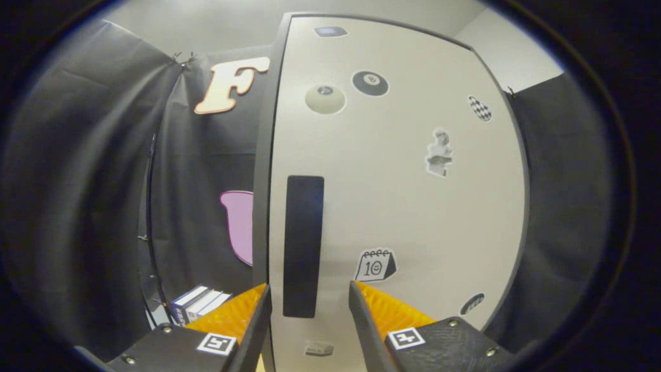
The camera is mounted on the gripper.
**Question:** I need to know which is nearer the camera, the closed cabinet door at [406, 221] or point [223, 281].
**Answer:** closed cabinet door at [406, 221]

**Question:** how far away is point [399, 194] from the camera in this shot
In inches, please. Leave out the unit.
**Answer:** 6.1

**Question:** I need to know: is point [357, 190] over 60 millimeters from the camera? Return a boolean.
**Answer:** True

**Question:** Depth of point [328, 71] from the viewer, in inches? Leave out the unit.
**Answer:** 6.4

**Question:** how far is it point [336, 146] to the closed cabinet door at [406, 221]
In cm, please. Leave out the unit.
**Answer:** 8.5

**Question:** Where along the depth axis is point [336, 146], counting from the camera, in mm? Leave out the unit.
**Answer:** 154

